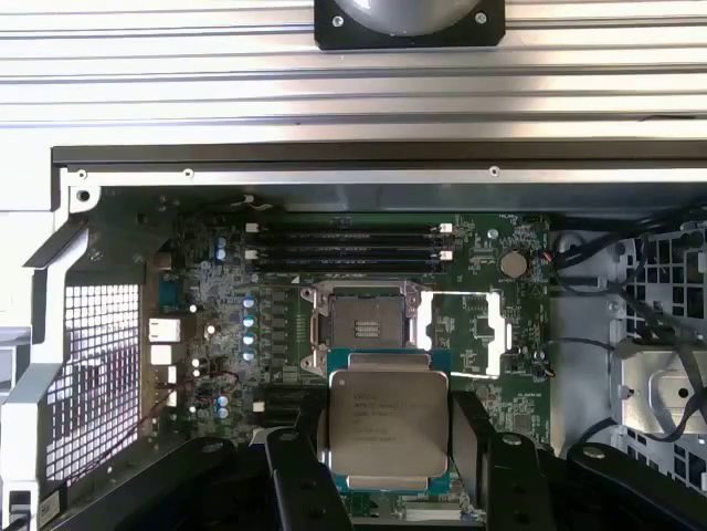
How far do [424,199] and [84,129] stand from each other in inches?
11.91

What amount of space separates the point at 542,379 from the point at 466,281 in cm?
9.6

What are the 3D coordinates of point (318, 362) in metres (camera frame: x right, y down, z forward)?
(-0.028, 0.071, 0.341)

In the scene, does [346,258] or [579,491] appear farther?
[346,258]

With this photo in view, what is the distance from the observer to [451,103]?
1.204 feet

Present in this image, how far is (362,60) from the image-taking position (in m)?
0.371

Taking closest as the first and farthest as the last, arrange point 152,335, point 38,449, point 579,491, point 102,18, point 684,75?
1. point 579,491
2. point 38,449
3. point 152,335
4. point 684,75
5. point 102,18

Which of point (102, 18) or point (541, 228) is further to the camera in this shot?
point (102, 18)

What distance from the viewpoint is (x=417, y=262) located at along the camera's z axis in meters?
0.339

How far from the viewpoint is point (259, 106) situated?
0.373m

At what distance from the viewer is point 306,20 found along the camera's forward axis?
373 mm

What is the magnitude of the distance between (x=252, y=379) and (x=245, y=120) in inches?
8.56

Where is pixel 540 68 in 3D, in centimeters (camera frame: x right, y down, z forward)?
(15.6, -17.0, 36.3)

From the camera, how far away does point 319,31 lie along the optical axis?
1.198 ft

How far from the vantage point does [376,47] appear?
1.197 feet

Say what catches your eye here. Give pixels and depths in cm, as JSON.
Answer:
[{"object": "cpu cover", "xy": [464, 298], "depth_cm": 34.1}]

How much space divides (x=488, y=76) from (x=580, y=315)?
21.3 centimetres

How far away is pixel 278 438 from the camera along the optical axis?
106mm
